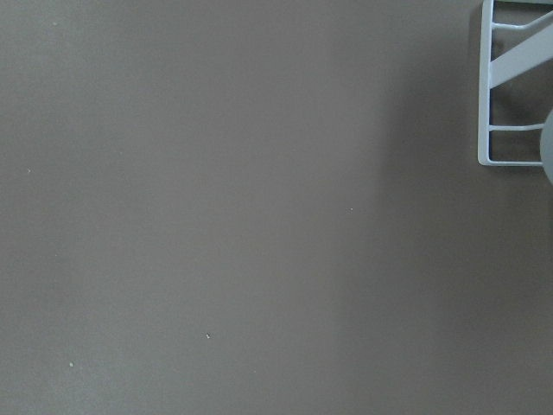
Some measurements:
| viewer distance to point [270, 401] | 12.4 inches |
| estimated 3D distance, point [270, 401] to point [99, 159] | 9.1 inches |
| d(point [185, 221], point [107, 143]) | 3.4 inches |
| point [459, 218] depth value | 12.4 inches |
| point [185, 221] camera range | 12.3 inches |
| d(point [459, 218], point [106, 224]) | 10.8 inches |
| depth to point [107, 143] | 12.3 inches |
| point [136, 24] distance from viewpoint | 12.3 inches |
